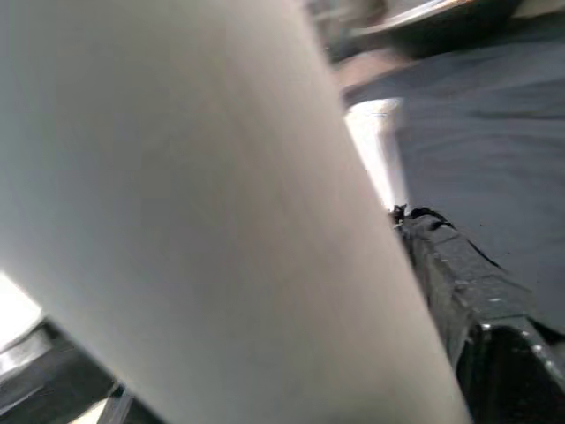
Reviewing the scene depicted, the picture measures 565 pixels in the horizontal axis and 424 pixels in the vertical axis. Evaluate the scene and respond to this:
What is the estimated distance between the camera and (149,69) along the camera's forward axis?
0.036 metres

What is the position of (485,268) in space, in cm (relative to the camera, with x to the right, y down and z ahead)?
(3.6, 1.1, 6.4)

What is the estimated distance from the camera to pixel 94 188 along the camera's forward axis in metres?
0.039

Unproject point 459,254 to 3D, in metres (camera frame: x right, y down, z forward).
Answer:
(0.032, 0.009, 0.067)

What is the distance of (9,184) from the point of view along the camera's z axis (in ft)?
0.134

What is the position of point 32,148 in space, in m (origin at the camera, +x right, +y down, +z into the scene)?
(-0.027, -0.006, 0.038)

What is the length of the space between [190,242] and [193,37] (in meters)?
0.022

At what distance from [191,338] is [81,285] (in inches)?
0.64

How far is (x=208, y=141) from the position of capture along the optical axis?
0.039 metres

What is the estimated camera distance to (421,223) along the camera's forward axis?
82 millimetres

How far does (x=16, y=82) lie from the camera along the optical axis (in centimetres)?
3.7

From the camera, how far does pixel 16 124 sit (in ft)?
0.127

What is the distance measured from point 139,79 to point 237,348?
0.116 ft

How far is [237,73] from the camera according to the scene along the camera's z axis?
39mm

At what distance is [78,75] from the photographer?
36 millimetres

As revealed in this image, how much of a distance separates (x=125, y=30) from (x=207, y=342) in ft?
0.126

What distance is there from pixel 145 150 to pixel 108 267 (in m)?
0.017
